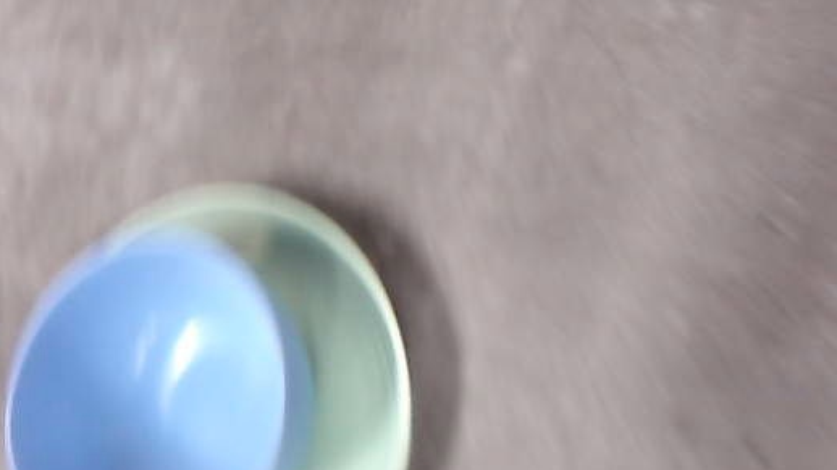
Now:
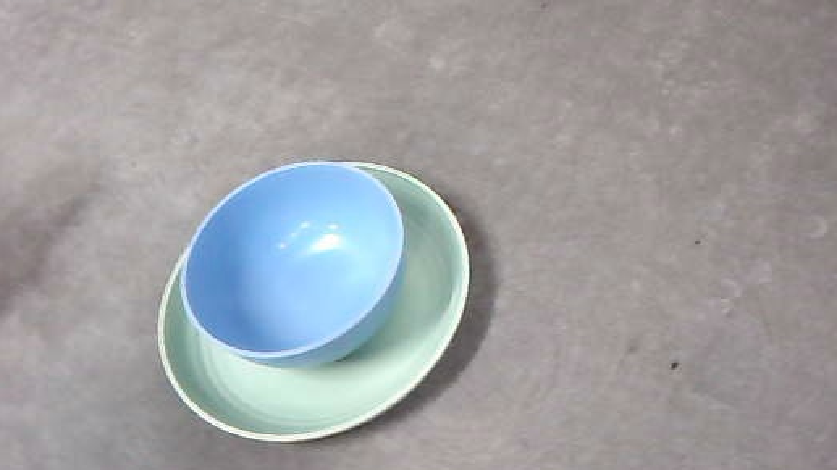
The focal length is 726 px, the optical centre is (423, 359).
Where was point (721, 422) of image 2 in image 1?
out of view
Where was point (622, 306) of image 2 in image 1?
[653, 351]
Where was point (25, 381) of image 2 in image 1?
out of view
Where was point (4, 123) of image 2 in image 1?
out of view
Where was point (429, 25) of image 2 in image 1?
out of view
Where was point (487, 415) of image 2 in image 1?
out of view
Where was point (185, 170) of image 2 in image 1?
[19, 223]
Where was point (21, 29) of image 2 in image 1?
out of view
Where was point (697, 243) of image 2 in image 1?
[759, 215]
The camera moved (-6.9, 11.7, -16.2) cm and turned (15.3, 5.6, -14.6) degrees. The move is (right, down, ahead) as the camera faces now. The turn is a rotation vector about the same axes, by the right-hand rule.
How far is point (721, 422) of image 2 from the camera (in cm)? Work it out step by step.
In image 1: out of view, so can't triangulate
Estimated depth ≈ 38.1 cm
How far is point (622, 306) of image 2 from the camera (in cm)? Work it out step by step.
In image 1: (653, 351)
Lens distortion: small
With the camera's turn undone = (653, 351) rotated by (-15.3, -5.6, 14.6) degrees = (555, 596)
Disparity in y = 596 - 306 = 290 px
Pixels from centre = 596 - 359 = 237 px
Depth = (focal length * move down - pixels from centre * move ahead) / disparity = (726 * 11.7 - 237 * (-16.2)) / 290 = (8494.2 - (-3839.4)) / 290 = 12333.6 / 290 = 42.5 cm
